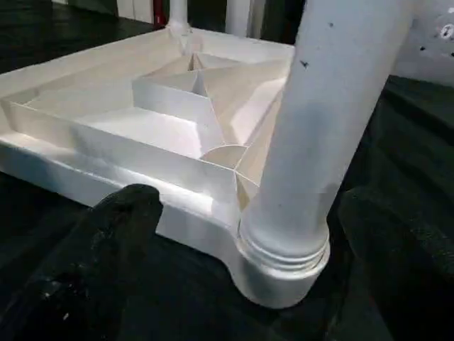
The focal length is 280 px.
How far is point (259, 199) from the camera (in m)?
0.148
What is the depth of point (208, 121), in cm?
30.7
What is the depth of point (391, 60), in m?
0.100
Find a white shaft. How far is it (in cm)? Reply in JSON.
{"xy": [349, 40], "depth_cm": 9.2}
